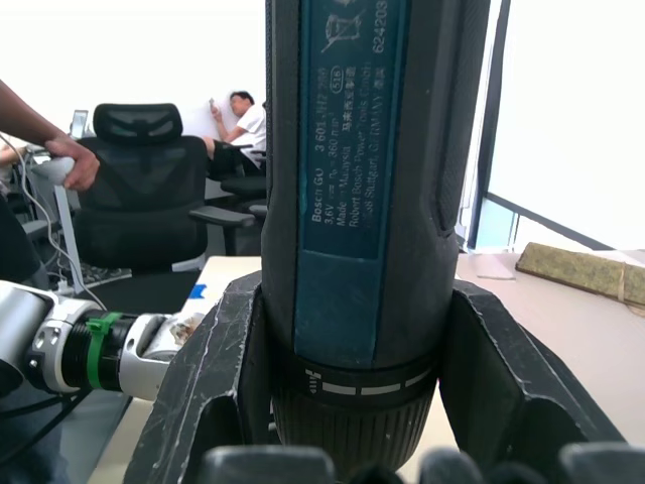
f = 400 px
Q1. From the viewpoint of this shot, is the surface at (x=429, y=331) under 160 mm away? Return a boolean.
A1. True

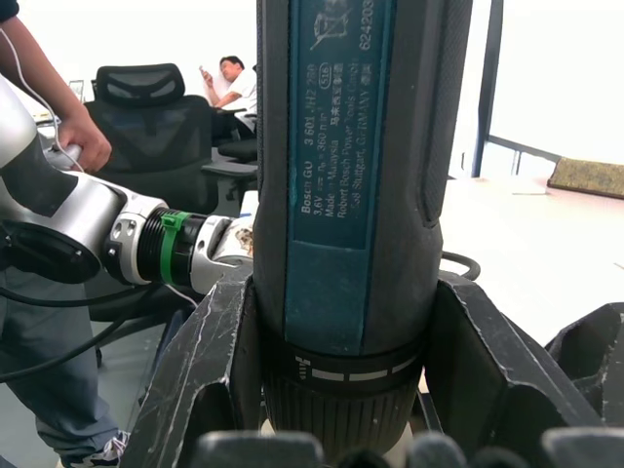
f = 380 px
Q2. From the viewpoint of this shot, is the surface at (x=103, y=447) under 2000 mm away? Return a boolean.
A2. True

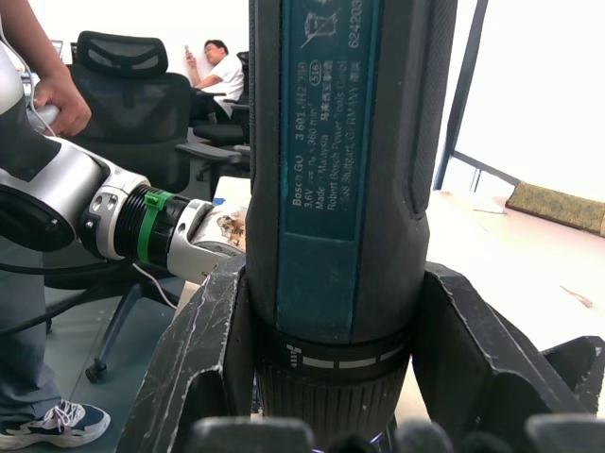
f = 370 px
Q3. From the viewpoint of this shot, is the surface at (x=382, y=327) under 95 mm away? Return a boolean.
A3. True

